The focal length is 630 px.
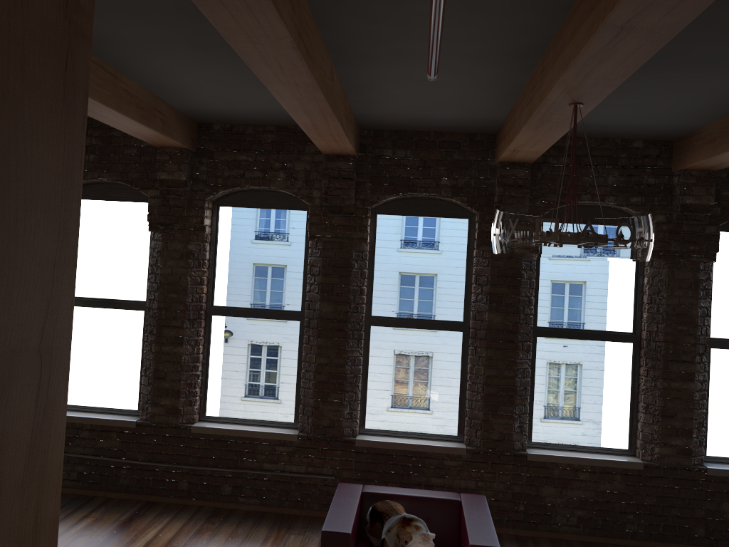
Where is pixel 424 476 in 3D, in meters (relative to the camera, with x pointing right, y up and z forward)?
(0.52, -1.99, 5.42)

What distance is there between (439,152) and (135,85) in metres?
2.50

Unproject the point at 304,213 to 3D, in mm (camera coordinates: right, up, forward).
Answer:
(-552, 284, 5783)

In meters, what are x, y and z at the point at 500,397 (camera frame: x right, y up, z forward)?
(1.16, -1.30, 5.39)

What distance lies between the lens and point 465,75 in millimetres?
3827

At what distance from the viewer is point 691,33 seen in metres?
2.96

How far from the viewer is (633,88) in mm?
3894

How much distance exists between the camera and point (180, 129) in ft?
17.3

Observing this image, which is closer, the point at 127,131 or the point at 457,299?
the point at 127,131

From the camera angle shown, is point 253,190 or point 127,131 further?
point 253,190

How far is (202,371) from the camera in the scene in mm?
5778

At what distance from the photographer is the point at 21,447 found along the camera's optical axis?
925mm

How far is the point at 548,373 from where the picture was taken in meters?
5.53

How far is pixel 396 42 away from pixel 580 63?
1021 mm

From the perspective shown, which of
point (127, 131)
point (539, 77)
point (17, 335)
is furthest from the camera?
point (127, 131)

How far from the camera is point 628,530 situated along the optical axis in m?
5.27

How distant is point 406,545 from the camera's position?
380 cm

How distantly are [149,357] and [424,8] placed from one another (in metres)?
4.16

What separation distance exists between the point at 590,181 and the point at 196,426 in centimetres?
404

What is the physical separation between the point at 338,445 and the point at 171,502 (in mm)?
1570

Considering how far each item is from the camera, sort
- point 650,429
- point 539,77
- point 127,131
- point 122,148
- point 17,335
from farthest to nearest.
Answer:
1. point 122,148
2. point 650,429
3. point 127,131
4. point 539,77
5. point 17,335

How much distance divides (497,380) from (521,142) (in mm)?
2128

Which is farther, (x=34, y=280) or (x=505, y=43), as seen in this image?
(x=505, y=43)
